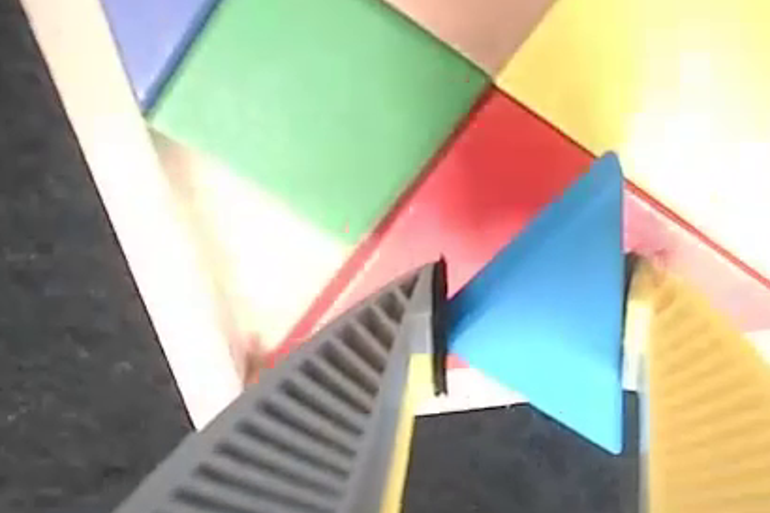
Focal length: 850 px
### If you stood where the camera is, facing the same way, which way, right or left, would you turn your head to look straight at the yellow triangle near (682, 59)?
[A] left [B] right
B

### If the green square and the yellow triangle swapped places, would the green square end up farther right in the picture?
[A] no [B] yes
B

